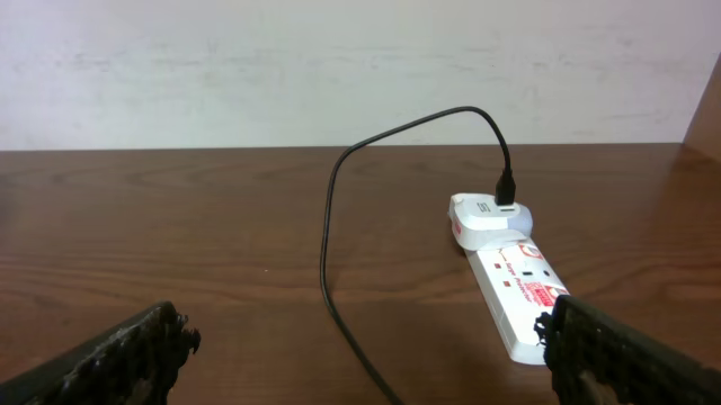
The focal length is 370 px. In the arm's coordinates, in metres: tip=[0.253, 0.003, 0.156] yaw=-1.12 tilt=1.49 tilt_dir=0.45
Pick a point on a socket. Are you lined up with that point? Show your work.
Socket: at (513, 286)
Where the gripper would land if lowered vertically: below the picture
Error right in the picture ≈ 0.123 m
Error up in the picture ≈ 0.163 m
Picture right, in the arm's axes = (cos(yaw), sin(yaw)) = (cos(-1.12), sin(-1.12)) = (0.436, -0.900)
Picture up, in the arm's axes = (-sin(yaw), cos(yaw)) = (0.900, 0.436)
Move = error right × picture right + error up × picture up = 0.123 × (0.436, -0.900) + 0.163 × (0.900, 0.436) = (0.200, -0.040) m
New position = tip + move = (0.253, 0.003) + (0.200, -0.040) = (0.453, -0.037) m
Length of the move = √(0.200² + (-0.040)²) = 0.204 m
Lined up (within 0.02 m)? 0.204 ≥ 0.02, so no
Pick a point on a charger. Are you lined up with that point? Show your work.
Charger: at (487, 223)
Where the gripper would land if lowered vertically: below the picture
Error right in the picture ≈ 0.115 m
Error up in the picture ≈ 0.220 m
Picture right, in the arm's axes = (cos(yaw), sin(yaw)) = (cos(-1.12), sin(-1.12)) = (0.436, -0.900)
Picture up, in the arm's axes = (-sin(yaw), cos(yaw)) = (0.900, 0.436)
Move = error right × picture right + error up × picture up = 0.115 × (0.436, -0.900) + 0.220 × (0.900, 0.436) = (0.248, -0.008) m
New position = tip + move = (0.253, 0.003) + (0.248, -0.008) = (0.501, -0.005) m
Length of the move = √(0.248² + (-0.008)²) = 0.248 m
Lined up (within 0.02 m)? 0.248 ≥ 0.02, so no
